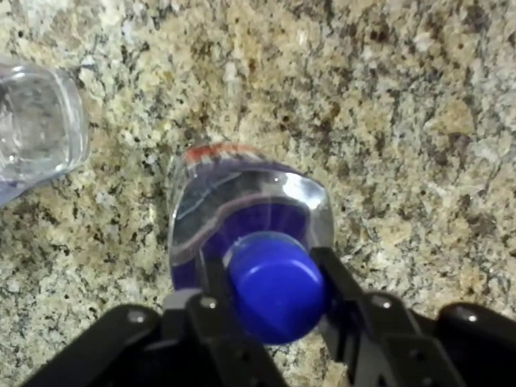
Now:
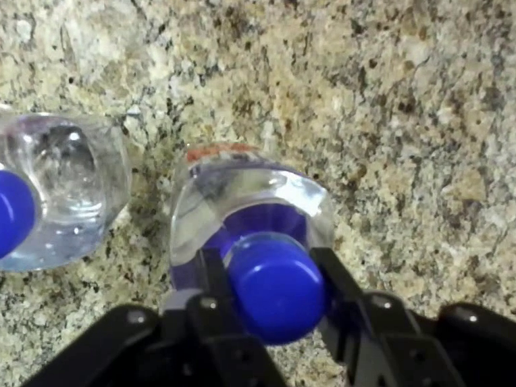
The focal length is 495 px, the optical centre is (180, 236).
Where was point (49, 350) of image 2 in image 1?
[26, 317]
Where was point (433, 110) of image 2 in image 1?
[409, 37]
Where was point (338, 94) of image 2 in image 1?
[303, 27]
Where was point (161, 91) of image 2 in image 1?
[114, 38]
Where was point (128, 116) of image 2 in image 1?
[83, 68]
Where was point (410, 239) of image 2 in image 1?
[393, 181]
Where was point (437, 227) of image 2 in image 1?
[422, 166]
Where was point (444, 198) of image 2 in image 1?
[428, 134]
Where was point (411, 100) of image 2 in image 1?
[384, 27]
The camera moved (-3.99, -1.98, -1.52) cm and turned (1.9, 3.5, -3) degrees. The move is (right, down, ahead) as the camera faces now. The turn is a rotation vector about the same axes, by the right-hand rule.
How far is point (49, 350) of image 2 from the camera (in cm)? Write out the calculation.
Match in image 1: (26, 317)
Lens distortion: small
With the camera's turn undone = (26, 317) rotated by (-1.9, -3.5, 3) degrees = (-13, 327)
Disparity in x = -13 - 49 = -62 px
Pixels from centre = -13 - 180 = -193 px
Depth = (focal length * move right - pixels from centre * move ahead) / disparity = (495 * (-3.99) - (-193) * (-1.52)) / (-62) = (-1975.05 - 293.36) / (-62) = -2268.41 / (-62) = 36.6 cm
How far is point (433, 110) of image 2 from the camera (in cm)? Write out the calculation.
Match in image 1: (409, 37)
Lens distortion: small
With the camera's turn undone = (409, 37) rotated by (-1.9, -3.5, 3) degrees = (380, 72)
Disparity in x = 380 - 433 = -53 px
Pixels from centre = 380 - 180 = 200 px
Depth = (focal length * move right - pixels from centre * move ahead) / disparity = (495 * (-3.99) - 200 * (-1.52)) / (-53) = (-1975.05 - (-304)) / (-53) = -1671.05 / (-53) = 31.5 cm
